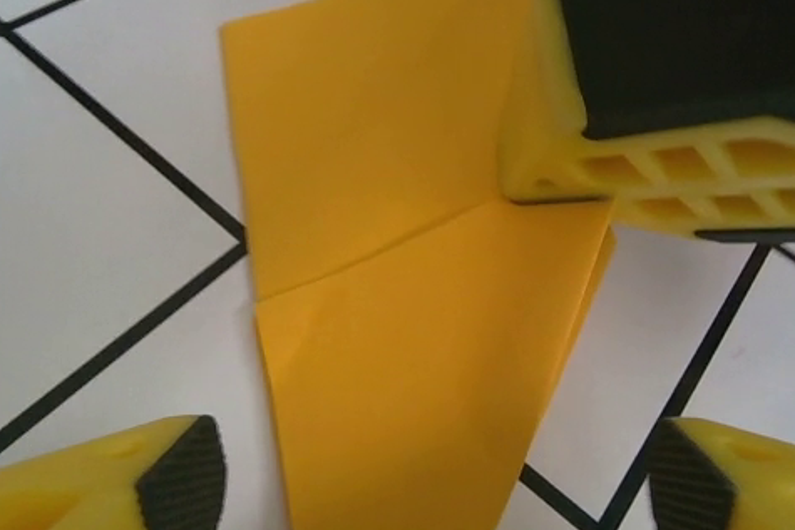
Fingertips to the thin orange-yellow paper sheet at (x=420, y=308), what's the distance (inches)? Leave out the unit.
1.8
